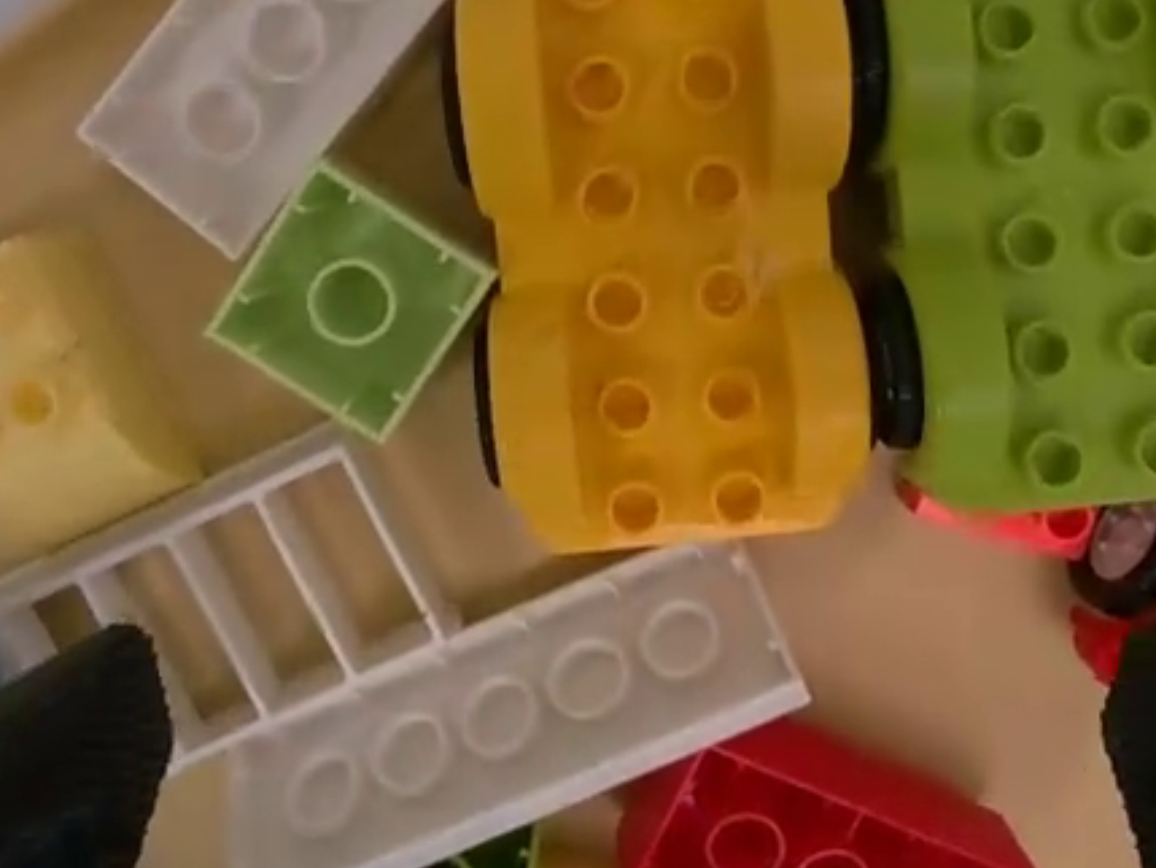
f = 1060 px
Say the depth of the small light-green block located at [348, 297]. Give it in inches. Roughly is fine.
Depth: 6 inches.
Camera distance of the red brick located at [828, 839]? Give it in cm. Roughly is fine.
18 centimeters from the camera.
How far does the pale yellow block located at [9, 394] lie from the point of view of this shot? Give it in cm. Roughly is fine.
Around 16 centimeters.
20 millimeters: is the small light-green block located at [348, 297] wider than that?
yes
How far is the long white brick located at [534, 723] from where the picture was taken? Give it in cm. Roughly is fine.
About 17 centimeters.
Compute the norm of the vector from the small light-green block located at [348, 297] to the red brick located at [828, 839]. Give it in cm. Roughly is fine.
~12 centimeters
